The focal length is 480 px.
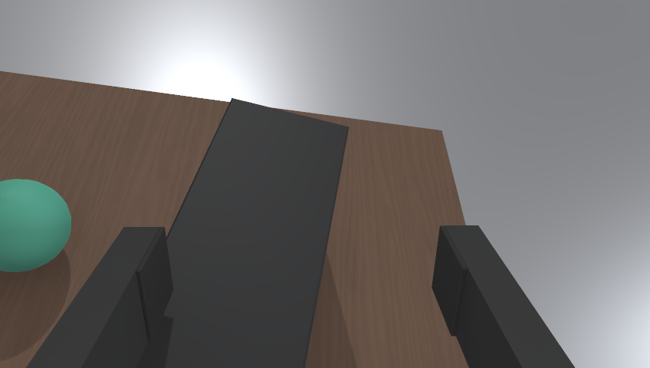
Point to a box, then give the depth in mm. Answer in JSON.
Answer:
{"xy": [251, 243], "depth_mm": 157}

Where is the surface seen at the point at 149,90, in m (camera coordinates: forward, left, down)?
(0.305, 0.112, -0.060)

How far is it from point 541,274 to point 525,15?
0.32 meters

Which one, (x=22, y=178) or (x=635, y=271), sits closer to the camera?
(x=22, y=178)

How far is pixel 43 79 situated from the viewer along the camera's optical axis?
0.962ft

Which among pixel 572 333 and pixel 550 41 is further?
pixel 550 41

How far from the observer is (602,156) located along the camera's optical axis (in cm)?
34.8

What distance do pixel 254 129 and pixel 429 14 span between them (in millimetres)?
310

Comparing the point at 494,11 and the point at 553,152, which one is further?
the point at 494,11

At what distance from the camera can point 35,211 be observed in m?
0.19

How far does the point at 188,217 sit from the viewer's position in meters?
0.16

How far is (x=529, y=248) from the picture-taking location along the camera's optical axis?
277 mm

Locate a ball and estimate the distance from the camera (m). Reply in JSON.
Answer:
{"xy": [31, 225], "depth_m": 0.191}

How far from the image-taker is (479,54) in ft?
1.34

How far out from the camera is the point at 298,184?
0.18 meters

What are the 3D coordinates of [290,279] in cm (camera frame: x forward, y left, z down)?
(15.1, 1.1, 3.0)

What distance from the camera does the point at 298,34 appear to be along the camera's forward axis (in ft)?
1.24

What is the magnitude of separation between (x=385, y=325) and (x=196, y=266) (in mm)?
113

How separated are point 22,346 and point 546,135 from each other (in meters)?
0.34
